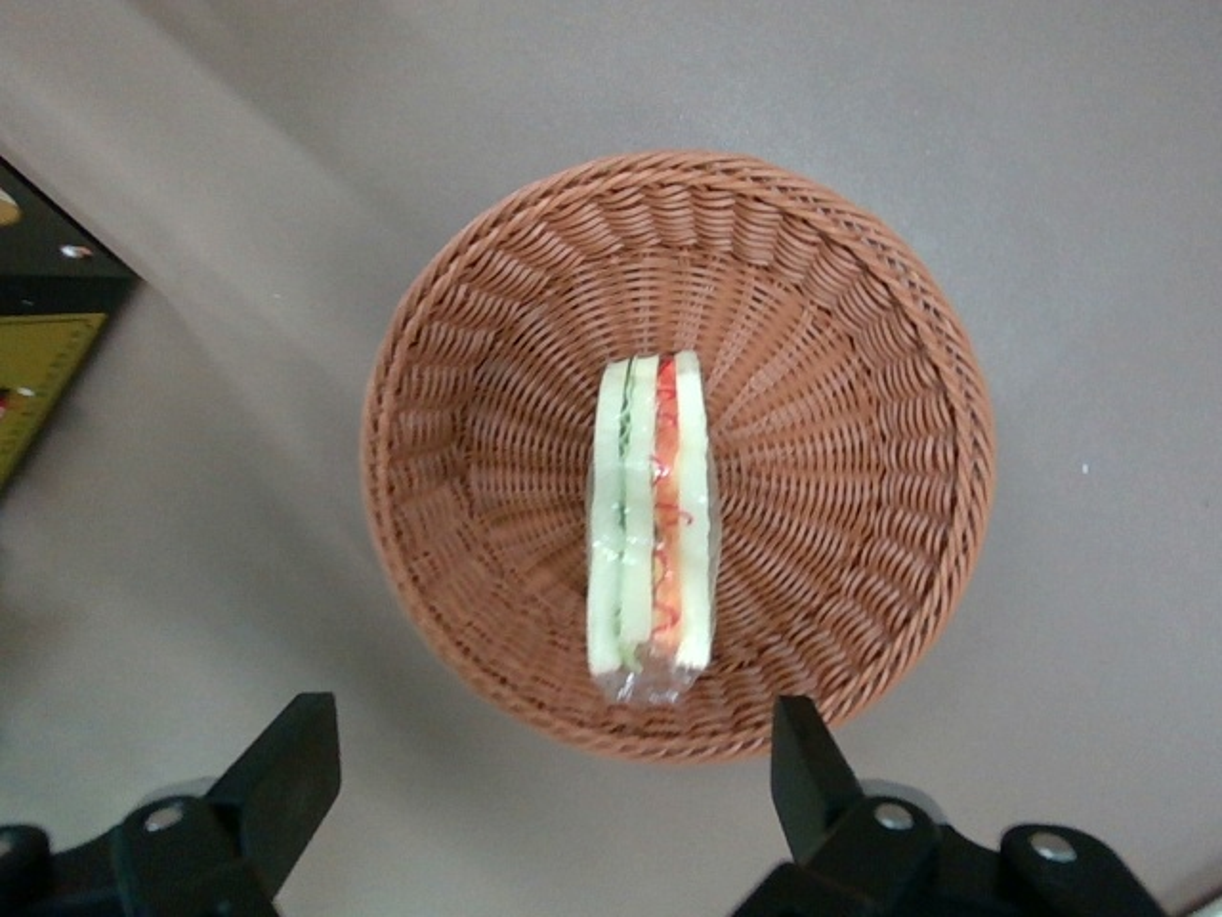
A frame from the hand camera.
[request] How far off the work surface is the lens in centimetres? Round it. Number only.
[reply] 39
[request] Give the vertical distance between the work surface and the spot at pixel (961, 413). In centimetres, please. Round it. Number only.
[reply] 6
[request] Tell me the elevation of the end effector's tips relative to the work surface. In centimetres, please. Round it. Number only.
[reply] 24
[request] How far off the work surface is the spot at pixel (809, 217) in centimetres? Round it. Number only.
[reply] 6
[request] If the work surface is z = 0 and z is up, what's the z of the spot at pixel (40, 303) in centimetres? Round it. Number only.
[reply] 6
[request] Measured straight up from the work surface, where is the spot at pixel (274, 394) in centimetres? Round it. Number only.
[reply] 0
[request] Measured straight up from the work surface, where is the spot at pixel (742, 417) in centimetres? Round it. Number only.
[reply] 2
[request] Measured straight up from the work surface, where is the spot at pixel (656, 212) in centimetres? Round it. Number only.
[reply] 3
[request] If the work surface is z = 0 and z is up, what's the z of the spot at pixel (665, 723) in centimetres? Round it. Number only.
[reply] 4
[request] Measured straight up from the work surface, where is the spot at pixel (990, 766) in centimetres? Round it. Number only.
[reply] 0
